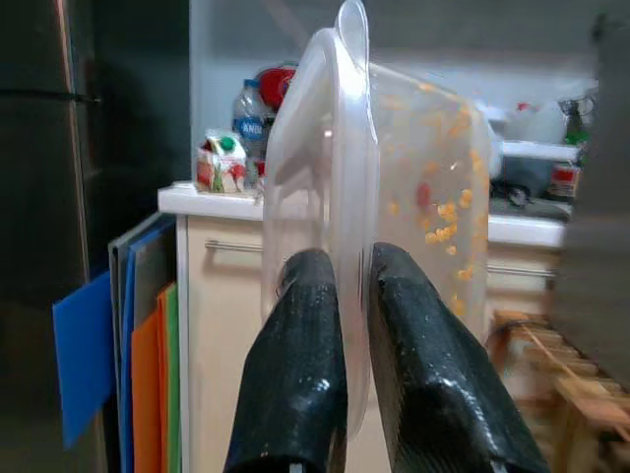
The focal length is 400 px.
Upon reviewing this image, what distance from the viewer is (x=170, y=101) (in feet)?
3.016

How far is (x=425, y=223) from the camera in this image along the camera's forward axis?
13.0cm

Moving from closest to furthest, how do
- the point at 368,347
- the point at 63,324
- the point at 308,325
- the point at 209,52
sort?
the point at 308,325, the point at 368,347, the point at 63,324, the point at 209,52

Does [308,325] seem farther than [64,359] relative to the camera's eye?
No

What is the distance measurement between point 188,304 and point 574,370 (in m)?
0.614

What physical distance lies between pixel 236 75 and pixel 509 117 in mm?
685

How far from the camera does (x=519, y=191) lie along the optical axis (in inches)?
31.07

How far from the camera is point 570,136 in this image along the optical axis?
0.928m

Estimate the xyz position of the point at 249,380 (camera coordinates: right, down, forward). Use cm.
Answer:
(-1.1, 2.4, 6.3)

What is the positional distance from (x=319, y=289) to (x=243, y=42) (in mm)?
1104

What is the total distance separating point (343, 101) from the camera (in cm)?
9.5

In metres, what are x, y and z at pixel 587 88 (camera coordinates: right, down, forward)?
(0.703, -0.372, 1.032)

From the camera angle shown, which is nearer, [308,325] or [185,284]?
[308,325]

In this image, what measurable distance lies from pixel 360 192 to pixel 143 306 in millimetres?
658

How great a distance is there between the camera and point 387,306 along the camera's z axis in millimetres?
71

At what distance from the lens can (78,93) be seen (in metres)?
0.639

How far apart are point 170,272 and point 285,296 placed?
2.415 ft

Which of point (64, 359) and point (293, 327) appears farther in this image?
point (64, 359)

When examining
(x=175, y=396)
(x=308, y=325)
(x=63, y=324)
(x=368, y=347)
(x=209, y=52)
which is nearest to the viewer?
(x=308, y=325)

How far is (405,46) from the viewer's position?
3.326 ft

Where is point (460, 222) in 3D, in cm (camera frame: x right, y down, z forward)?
(4.8, -0.3, 13.2)

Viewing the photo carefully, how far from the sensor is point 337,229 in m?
0.094
